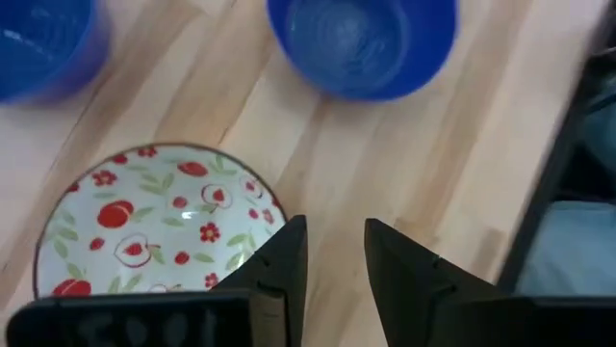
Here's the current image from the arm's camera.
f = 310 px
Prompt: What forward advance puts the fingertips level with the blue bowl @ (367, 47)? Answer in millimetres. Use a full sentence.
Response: Depth-wise, along the approach, the blue bowl @ (367, 47) lies in front of the fingers by 153mm.

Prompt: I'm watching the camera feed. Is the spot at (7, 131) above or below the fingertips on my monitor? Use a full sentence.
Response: In the shot, the spot at (7, 131) is above the fingertips.

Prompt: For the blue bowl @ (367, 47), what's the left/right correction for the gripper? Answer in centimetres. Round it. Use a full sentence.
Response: The TCP must translate sideways to align with the blue bowl @ (367, 47), by 3cm right.

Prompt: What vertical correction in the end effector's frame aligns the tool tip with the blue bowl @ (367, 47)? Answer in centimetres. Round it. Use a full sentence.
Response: In gripper coordinates, the vertical correction needed to align with the blue bowl @ (367, 47) is 7cm up.

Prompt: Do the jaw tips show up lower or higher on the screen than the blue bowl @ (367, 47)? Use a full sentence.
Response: In the image, the jaw tips appear lower than the blue bowl @ (367, 47).

